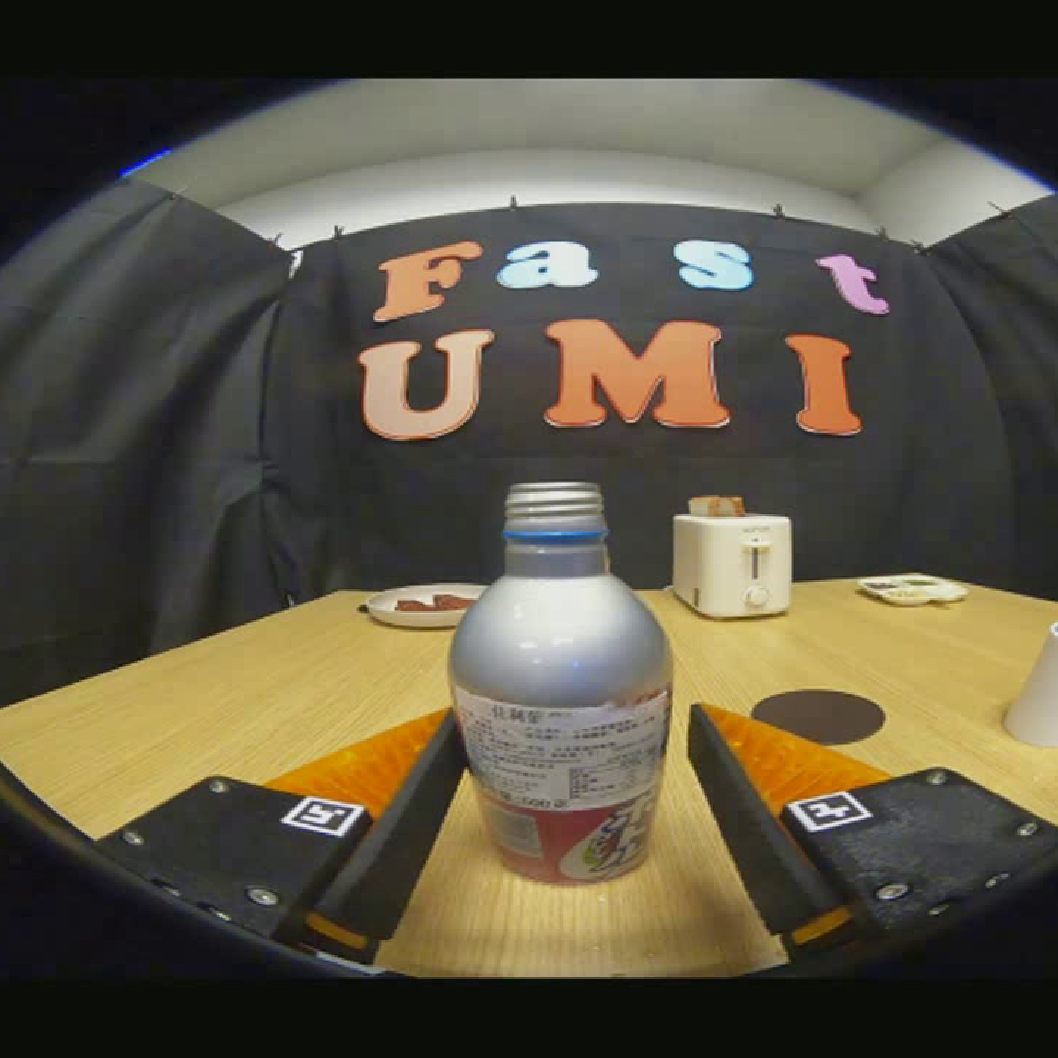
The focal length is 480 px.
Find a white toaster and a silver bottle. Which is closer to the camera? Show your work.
White toaster: at (729, 548), depth ~ 56.1 cm
Silver bottle: at (559, 666), depth ~ 12.0 cm
Compare the depths: 12.0 < 56.1
Closer to the camera: silver bottle
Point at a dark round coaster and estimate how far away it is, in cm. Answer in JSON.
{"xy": [833, 717], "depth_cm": 28.1}
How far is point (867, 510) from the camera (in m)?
0.868
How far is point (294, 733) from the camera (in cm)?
28.1
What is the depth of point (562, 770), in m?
0.124
